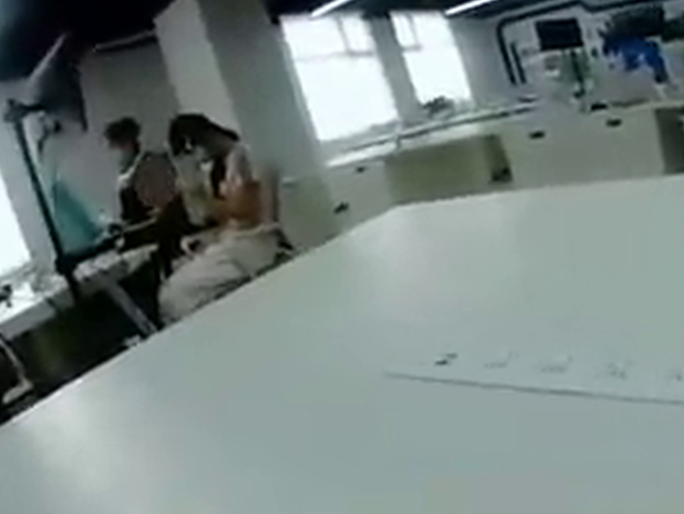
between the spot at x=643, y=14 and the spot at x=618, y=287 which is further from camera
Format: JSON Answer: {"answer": "spot at x=643, y=14"}
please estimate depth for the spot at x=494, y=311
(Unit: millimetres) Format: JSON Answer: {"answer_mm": 442}
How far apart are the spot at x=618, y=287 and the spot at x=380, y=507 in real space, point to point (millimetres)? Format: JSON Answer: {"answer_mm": 283}
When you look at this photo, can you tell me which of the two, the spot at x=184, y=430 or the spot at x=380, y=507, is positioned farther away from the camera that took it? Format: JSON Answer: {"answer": "spot at x=184, y=430"}
